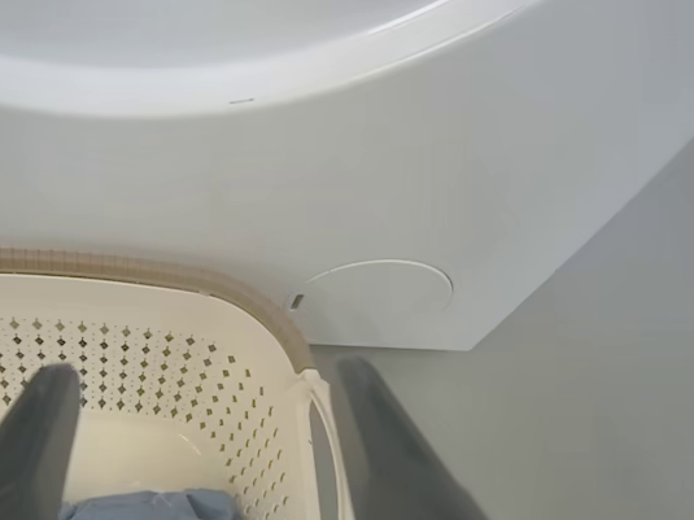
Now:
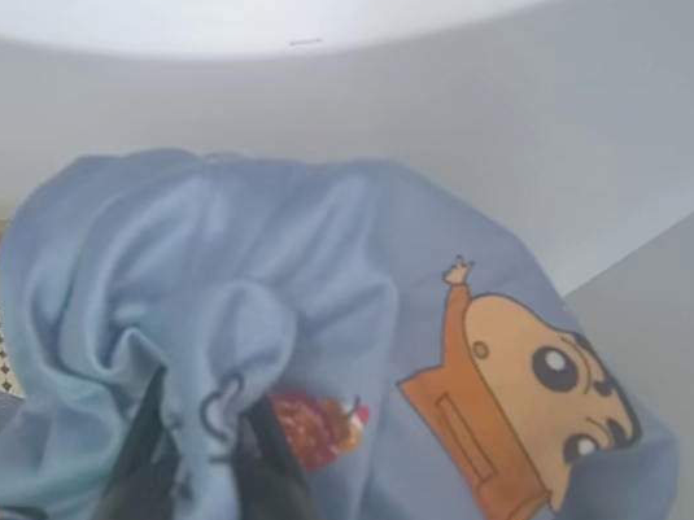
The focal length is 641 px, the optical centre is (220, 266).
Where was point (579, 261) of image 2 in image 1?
[518, 278]
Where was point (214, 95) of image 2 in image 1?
[181, 142]
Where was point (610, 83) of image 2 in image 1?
[491, 120]
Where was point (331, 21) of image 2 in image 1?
[264, 83]
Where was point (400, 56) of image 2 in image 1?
[318, 106]
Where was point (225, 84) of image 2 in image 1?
[188, 134]
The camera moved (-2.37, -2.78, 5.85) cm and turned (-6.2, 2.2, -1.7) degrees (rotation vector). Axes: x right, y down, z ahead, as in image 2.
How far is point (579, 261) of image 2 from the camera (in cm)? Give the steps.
Same point in image 1: (518, 278)
Lens distortion: small
Without the rotation = (518, 278) rotated by (6.2, -2.2, 1.7) degrees = (490, 217)
Disparity in x = 490 - 579 = -89 px
Pixels from centre = 490 - 220 = 270 px
Depth = (focal length * move right - pixels from centre * move ahead) / disparity = (641 * (-2.37) - 270 * 5.85) / (-89) = (-1519.17 - 1579.5) / (-89) = -3098.67 / (-89) = 34.8 cm
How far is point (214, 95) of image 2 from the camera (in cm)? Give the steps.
Same point in image 1: (181, 142)
Lens distortion: small
Without the rotation = (181, 142) rotated by (6.2, -2.2, 1.7) degrees = (160, 66)
Disparity in x = 160 - 214 = -54 px
Pixels from centre = 160 - 220 = -60 px
Depth = (focal length * move right - pixels from centre * move ahead) / disparity = (641 * (-2.37) - (-60) * 5.85) / (-54) = (-1519.17 - (-351)) / (-54) = -1168.17 / (-54) = 21.6 cm
